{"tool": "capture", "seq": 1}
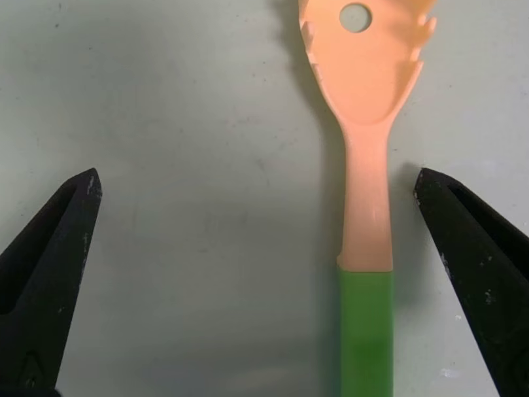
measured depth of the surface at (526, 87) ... 13.3 cm
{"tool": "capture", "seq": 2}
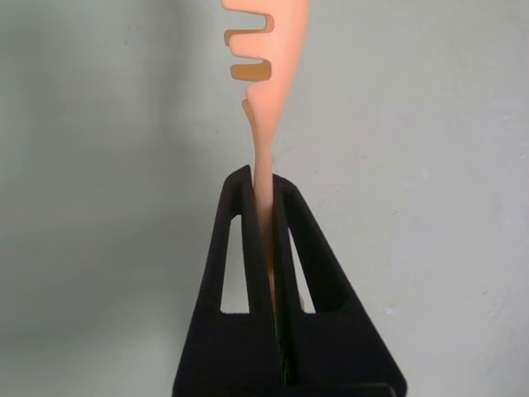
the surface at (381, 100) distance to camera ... 19.6 cm
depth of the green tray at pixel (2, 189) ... 17.0 cm
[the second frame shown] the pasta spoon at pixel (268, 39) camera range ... 12.4 cm
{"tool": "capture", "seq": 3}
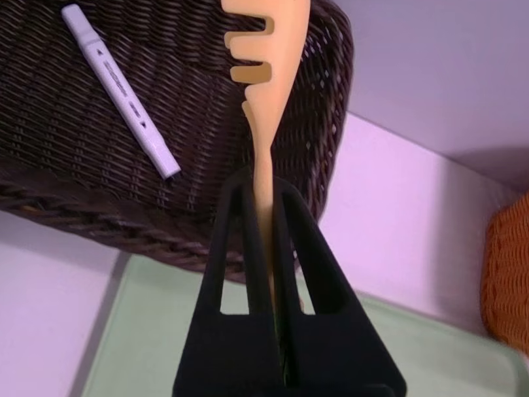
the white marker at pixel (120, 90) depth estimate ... 29.8 cm
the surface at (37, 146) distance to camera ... 28.1 cm
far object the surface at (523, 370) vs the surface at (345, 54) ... the surface at (523, 370)
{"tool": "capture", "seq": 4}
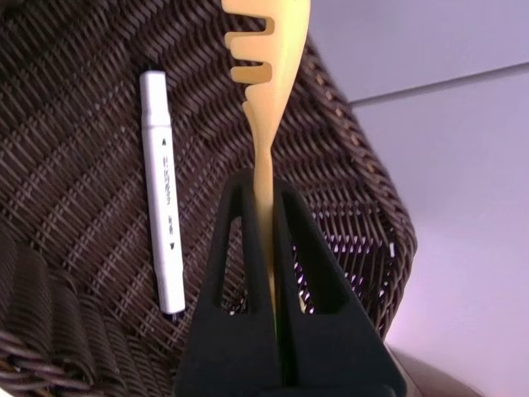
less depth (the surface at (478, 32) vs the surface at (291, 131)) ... the surface at (478, 32)
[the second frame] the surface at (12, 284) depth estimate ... 16.9 cm
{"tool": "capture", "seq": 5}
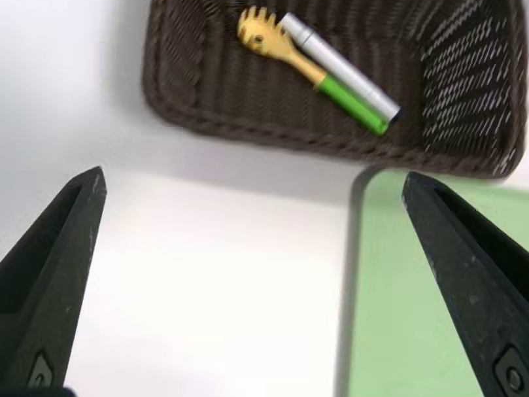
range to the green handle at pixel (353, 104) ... 42.3 cm
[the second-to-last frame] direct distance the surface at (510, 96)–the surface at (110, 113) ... 20.9 cm
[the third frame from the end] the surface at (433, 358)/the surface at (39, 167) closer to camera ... the surface at (39, 167)
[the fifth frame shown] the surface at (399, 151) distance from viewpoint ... 32.8 cm
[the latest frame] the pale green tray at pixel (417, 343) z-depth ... 39.0 cm
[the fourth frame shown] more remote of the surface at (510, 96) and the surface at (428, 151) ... the surface at (428, 151)
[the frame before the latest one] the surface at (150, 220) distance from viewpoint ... 25.5 cm
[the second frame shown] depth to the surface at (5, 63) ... 17.1 cm
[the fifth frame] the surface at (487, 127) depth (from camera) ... 36.8 cm
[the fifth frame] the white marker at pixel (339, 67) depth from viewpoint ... 41.7 cm
